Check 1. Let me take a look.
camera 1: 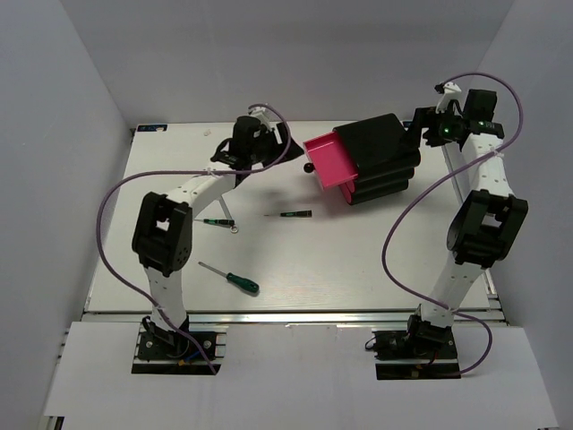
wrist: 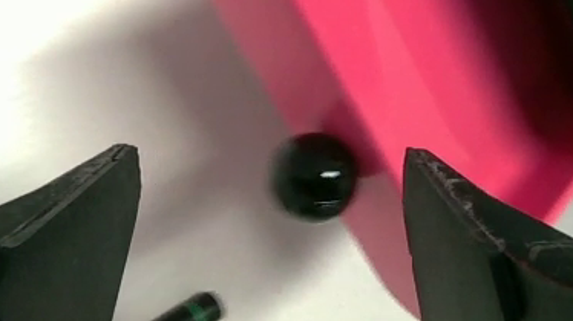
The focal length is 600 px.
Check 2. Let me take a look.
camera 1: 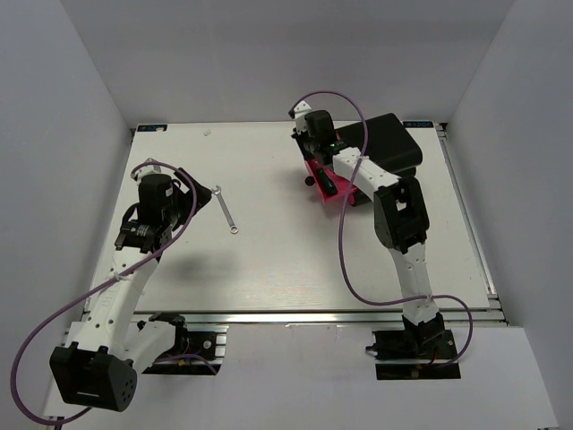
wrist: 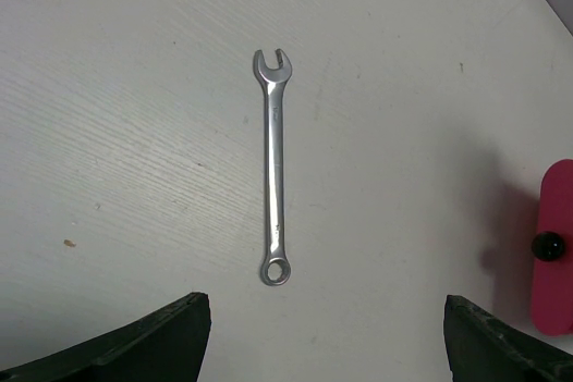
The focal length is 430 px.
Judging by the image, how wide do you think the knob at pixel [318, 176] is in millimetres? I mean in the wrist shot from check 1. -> Roughly 28 millimeters.
